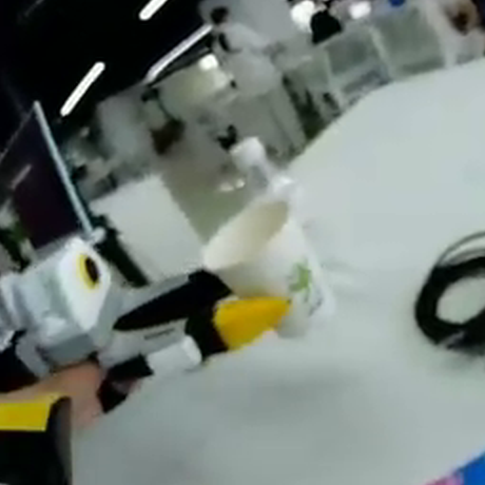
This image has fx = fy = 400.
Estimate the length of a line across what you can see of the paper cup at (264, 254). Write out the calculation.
True size ~ 9.4 cm
Opposite edges: (230, 220), (324, 314)
Size in pixels = sqrt((324 - 230)**2 + (314 - 220)**2) = 133 px
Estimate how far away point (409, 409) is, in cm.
25.9
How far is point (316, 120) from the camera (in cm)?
383.4
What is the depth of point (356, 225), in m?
0.53
